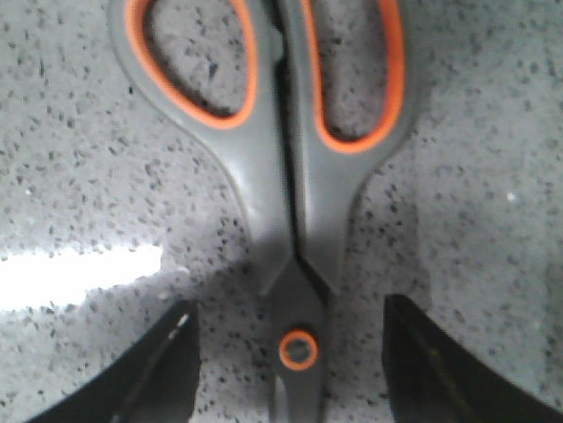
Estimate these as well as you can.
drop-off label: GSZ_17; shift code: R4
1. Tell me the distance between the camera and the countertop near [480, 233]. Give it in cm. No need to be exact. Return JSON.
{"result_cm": 14}
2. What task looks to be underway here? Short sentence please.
The gripper seems to be lining up to pick up the scissors.
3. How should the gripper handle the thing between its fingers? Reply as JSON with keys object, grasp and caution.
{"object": "scissors", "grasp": "close the fingers from both sides near the pivot", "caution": "keep them closed and point the blades away from people"}
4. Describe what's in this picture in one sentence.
A closed pair of grey scissors with orange-lined handles lies on a speckled grey surface, with two dark gripper fingers at the bottom of the view.
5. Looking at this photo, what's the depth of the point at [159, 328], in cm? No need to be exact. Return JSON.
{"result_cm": 10}
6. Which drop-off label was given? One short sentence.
The drop-off label is GSZ_17.
